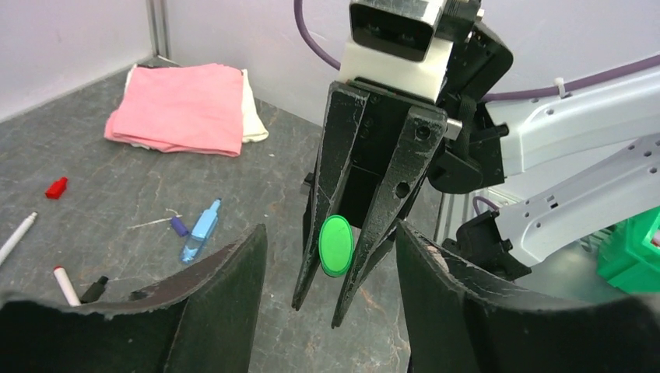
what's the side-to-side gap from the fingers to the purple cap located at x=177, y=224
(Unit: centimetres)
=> Left 21.6cm.
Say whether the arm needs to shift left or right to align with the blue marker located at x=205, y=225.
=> Left.
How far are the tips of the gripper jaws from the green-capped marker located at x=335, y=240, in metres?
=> About 0.006m.
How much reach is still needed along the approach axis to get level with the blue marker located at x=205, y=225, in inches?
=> About 7.0in.
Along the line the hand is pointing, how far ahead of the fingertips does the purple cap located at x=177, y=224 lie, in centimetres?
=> About 17.8cm.
